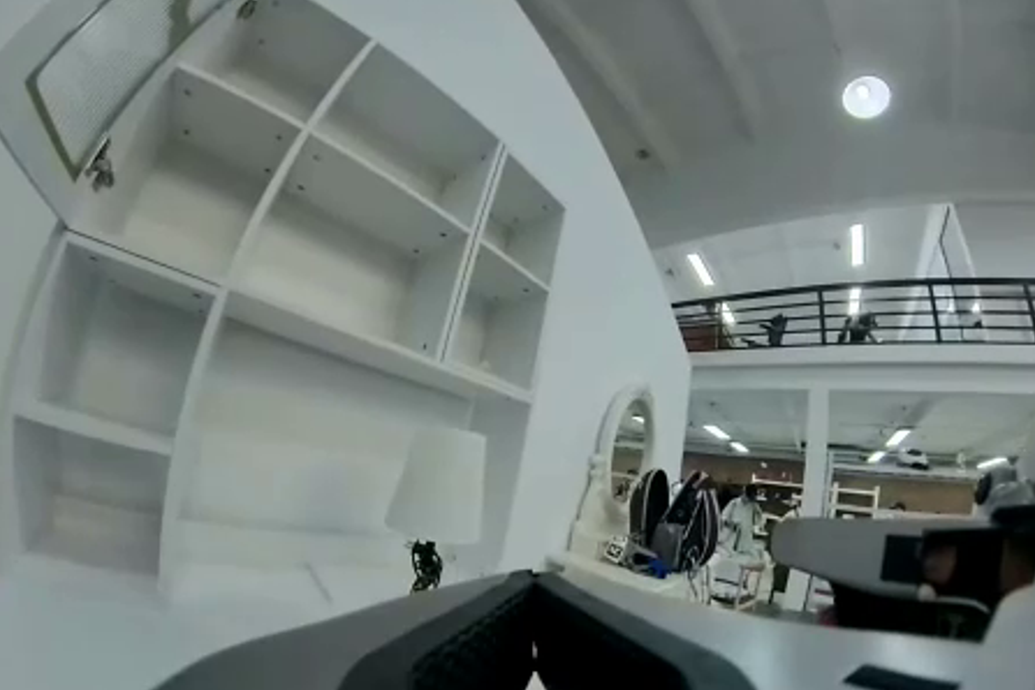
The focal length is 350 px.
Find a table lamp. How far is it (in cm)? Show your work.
Location: (441, 489)
Endpoints: (390, 506), (480, 514)
Size in the image = √((480 - 390)² + (514 - 506)²) = 90 px
Physical size ≈ 14.1 cm
Distance = focal length × physical size / size in the image = 350 × 14.1 / 90 = 54.8 cm
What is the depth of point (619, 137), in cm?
461.5
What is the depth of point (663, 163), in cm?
483.7
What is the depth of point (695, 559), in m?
1.300
